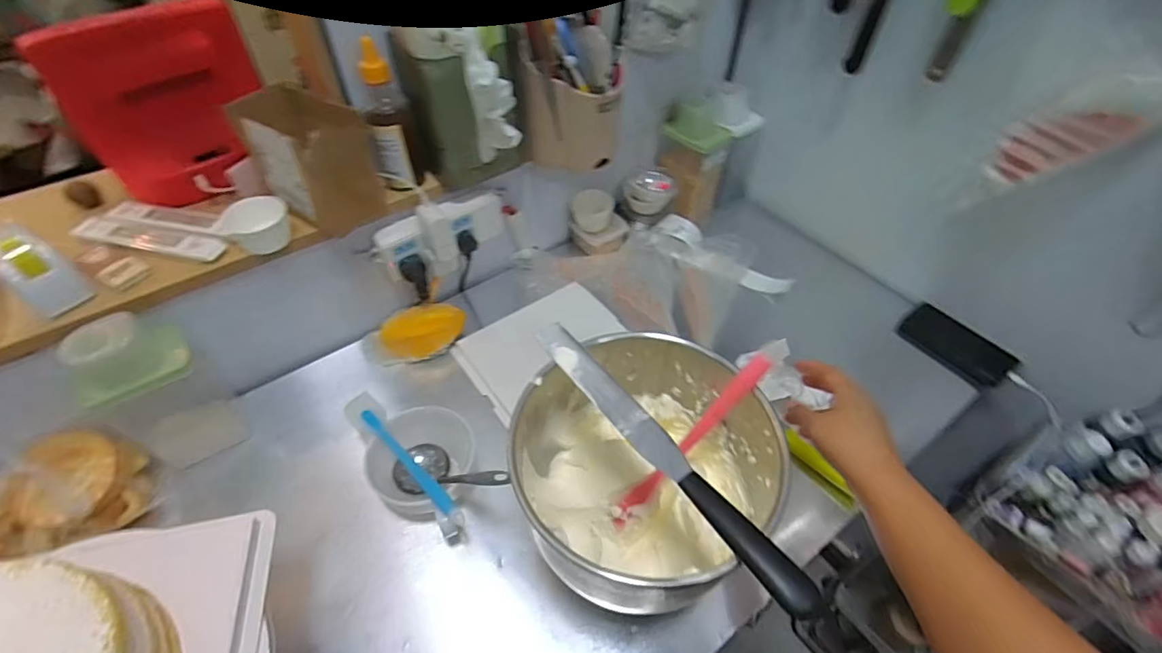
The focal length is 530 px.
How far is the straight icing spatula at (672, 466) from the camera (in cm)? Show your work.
Edges: (549, 338), (819, 617)
Physical span parallel to the image plane ≈ 31.8 cm
Apparent span = √((819 − 549)² + (617 − 338)²) = 388 px
Depth = focal length × physical span ÷ apparent span = 530 × 31.8 ÷ 388 = 43.4 cm
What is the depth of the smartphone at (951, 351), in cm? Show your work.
Edges: (905, 314), (1006, 379)
Physical span parallel to the image plane ≈ 17.6 cm
Apparent span = √((1006 − 905)² + (379 − 314)²) = 120 px
Depth = focal length × physical span ÷ apparent span = 530 × 17.6 ÷ 120 = 77.7 cm
